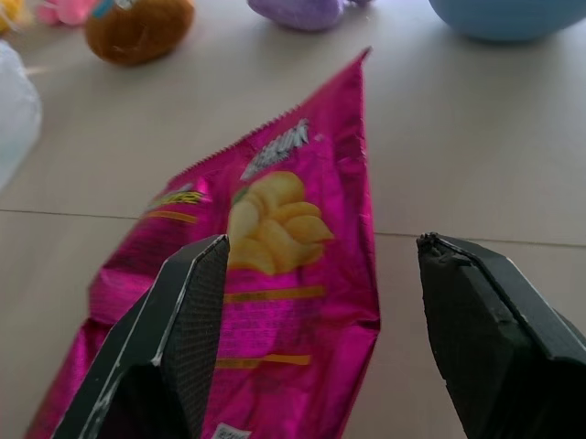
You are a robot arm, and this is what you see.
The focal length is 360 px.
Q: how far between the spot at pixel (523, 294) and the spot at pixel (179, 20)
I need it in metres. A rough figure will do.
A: As the crow flies, the spot at pixel (523, 294) to the spot at pixel (179, 20) is 0.32 m.
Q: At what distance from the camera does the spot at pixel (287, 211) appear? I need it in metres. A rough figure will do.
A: Seen from the camera, the spot at pixel (287, 211) lies at a depth of 0.13 m.
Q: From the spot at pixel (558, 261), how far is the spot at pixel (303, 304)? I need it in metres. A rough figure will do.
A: The spot at pixel (558, 261) and the spot at pixel (303, 304) sit about 0.10 m from each other.
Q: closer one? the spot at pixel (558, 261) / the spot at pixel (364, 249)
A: Weighing the spot at pixel (558, 261) against the spot at pixel (364, 249) for camera distance, the nearer is the spot at pixel (364, 249).
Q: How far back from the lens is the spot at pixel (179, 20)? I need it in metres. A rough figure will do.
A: Along the camera's viewing axis, the spot at pixel (179, 20) is 0.30 m out.
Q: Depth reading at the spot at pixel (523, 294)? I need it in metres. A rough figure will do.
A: The z-distance from the camera to the spot at pixel (523, 294) is 0.06 m.
